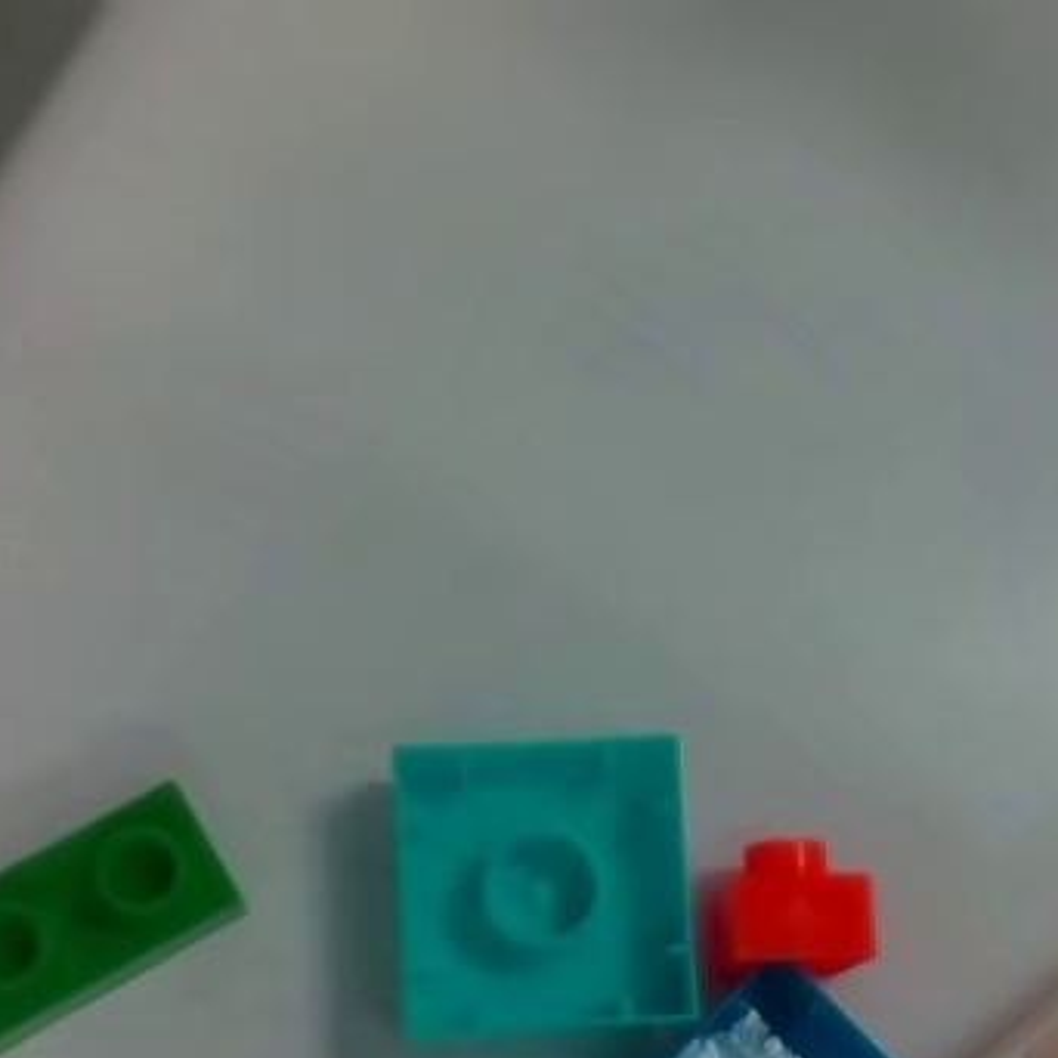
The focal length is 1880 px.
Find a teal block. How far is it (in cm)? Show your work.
Position in the image: (542, 849)
Edges: (539, 744), (552, 1031)
Size in pixels = sqrt((552 - 539)^2 + (1031 - 744)^2) = 287 px
True size: about 3.1 cm
Distance = focal length * true size / size in pixels = 1880 * 3.1 / 287 = 20.3 cm
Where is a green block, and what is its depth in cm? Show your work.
Position in the image: (20, 951)
Edges: (40, 853), (114, 985)
Size in pixels = sqrt((114 - 40)^2 + (985 - 853)^2) = 151 px
True size: about 1.6 cm
Distance = focal length * true size / size in pixels = 1880 * 1.6 / 151 = 19.9 cm
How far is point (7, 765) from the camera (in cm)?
21.0
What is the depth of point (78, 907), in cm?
20.0
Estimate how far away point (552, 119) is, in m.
0.230
